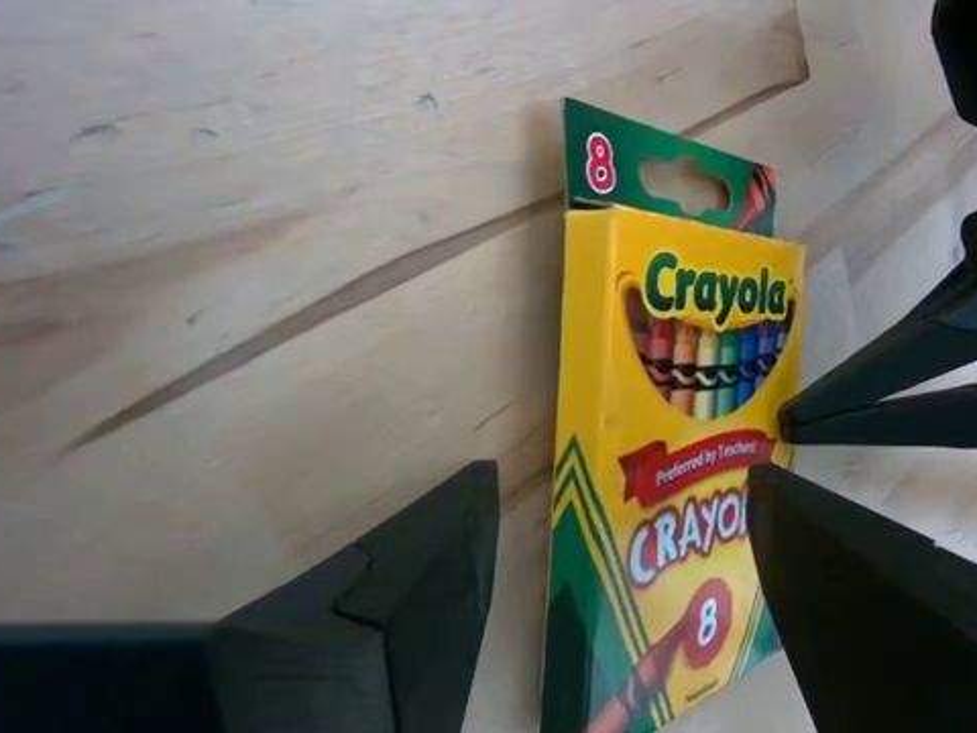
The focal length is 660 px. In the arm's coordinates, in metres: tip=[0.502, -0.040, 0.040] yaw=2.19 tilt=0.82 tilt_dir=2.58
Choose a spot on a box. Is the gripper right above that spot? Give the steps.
Box: at (670, 489)
Going straight down, the gripper lands at: (606, 483)
Gap right in the image ≈ 0.018 m
Gap up in the image ≈ -0.004 m
Image right, in the arm's axes = (cos(yaw), sin(yaw)) = (cos(2.19), sin(2.19)) = (-0.580, 0.814)
Image up, in the arm's axes = (-sin(yaw), cos(yaw)) = (-0.814, -0.580)
Move = gap right · image right + gap up · image up = 0.018 · (-0.580, 0.814) + (-0.004) · (-0.814, -0.580) = (-0.007, 0.017) m
New position = tip + move = (0.502, -0.040) + (-0.007, 0.017) = (0.495, -0.023) m
Length of the move = √((-0.007)² + 0.017²) = 0.018 m
Lined up (within 0.02 m)? 0.018 < 0.02, so yes
